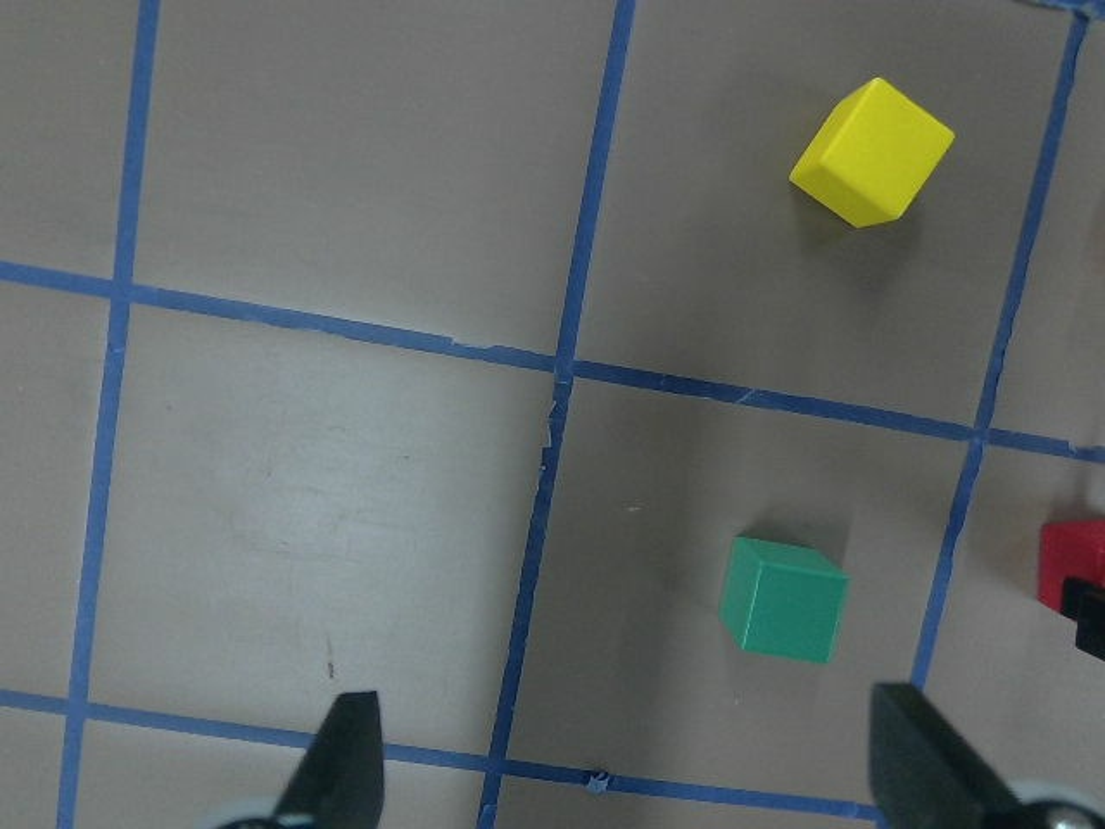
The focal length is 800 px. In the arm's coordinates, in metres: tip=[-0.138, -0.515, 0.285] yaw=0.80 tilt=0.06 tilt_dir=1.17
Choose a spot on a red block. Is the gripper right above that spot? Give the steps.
Red block: pixel (1073, 544)
Where the gripper would land: (551, 472)
Gap right in the image ≈ 0.291 m
Gap up in the image ≈ -0.047 m
Image right, in the arm's axes = (cos(yaw), sin(yaw)) = (cos(0.80), sin(0.80)) = (0.697, 0.717)
Image up, in the arm's axes = (-sin(yaw), cos(yaw)) = (-0.717, 0.697)
Move = gap right · image right + gap up · image up = 0.291 · (0.697, 0.717) + (-0.047) · (-0.717, 0.697) = (0.237, 0.176) m
Target = tip + move = (-0.138, -0.515) + (0.237, 0.176) = (0.099, -0.339) m
Distance to move = √(0.237² + 0.176²) = 0.295 m
Lined up (within 0.02 m)? 0.295 ≥ 0.02, so no
